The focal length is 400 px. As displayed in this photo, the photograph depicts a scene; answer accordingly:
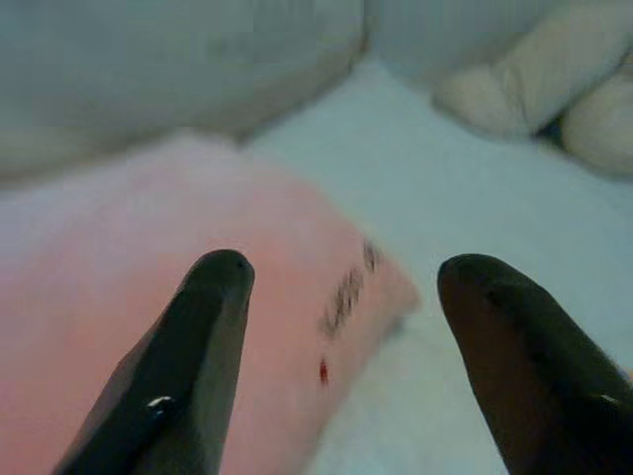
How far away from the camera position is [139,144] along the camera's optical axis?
0.368 m

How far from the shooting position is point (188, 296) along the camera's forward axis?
7.5 centimetres

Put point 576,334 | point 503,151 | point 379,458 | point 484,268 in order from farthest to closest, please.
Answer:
point 503,151, point 379,458, point 484,268, point 576,334

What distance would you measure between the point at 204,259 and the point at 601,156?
3.137ft

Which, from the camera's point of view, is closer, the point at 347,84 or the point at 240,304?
the point at 240,304

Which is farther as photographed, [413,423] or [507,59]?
[507,59]

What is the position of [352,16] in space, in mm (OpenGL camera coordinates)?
(79, 444, -810)

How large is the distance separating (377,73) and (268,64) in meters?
0.497

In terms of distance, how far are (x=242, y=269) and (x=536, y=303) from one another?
63mm

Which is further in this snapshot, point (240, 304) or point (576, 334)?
point (240, 304)

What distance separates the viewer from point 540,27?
0.823 metres

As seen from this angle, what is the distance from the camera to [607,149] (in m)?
0.803

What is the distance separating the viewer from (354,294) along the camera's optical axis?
281 mm

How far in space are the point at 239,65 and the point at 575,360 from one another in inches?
19.28

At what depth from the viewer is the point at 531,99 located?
32.02 inches

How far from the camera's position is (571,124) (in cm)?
84.0

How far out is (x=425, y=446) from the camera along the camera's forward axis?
294 millimetres

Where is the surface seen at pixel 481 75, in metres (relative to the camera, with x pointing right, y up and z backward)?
(0.353, 0.336, -0.841)

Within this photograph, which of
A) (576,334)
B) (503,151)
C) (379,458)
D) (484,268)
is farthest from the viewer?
(503,151)

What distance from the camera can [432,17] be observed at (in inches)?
36.91

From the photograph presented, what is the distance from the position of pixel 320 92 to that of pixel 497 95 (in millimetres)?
364

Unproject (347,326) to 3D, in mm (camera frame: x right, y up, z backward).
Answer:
(22, -59, -265)

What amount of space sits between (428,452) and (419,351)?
8.6 centimetres
